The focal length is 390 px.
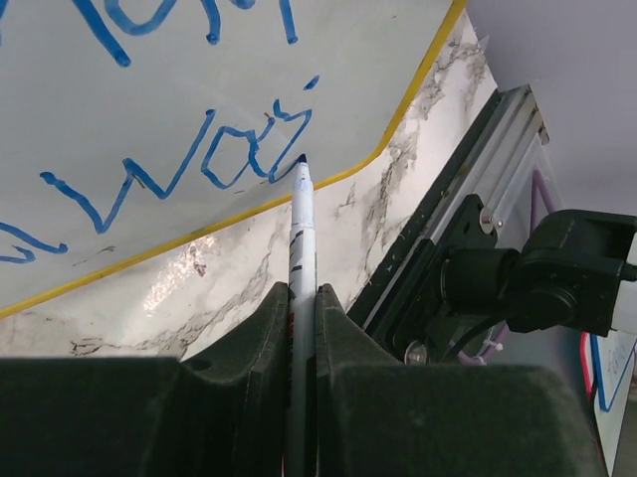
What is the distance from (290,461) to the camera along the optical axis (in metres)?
0.10

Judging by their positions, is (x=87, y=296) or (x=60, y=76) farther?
(x=87, y=296)

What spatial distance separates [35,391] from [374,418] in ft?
0.10

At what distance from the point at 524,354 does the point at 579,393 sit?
200 millimetres

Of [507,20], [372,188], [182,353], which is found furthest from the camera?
[507,20]

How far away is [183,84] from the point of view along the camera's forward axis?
97 mm

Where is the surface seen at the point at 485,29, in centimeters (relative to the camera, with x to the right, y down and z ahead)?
(20.8, -27.2, 48.8)

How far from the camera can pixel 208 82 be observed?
100 millimetres

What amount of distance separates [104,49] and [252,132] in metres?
0.06

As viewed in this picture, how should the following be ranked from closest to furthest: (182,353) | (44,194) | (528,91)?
1. (44,194)
2. (182,353)
3. (528,91)

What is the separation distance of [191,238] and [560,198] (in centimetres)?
58.9

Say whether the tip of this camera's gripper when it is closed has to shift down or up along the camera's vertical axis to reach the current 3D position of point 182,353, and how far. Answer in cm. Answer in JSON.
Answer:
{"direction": "down", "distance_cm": 4.3}

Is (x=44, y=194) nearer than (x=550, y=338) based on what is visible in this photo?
Yes

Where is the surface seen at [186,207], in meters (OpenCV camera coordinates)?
(-0.051, -0.014, 0.148)

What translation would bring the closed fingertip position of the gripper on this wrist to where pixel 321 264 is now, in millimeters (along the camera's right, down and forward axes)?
(7, -3, 136)

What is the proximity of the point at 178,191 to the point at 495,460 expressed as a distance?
0.421ft

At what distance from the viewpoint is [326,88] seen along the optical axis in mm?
129

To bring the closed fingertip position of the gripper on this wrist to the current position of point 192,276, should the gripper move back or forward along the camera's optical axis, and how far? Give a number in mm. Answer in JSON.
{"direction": "forward", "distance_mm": 75}

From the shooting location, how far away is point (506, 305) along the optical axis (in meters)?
0.30

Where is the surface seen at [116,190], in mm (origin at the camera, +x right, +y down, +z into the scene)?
(-62, -16, 118)

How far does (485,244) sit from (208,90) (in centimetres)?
38.6

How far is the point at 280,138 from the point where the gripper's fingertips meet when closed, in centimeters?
5.8

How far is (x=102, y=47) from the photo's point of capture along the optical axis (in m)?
0.08

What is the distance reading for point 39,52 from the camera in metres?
0.07

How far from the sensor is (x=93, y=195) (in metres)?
0.11

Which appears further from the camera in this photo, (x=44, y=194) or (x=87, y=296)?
(x=87, y=296)

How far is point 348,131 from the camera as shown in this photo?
0.528 feet
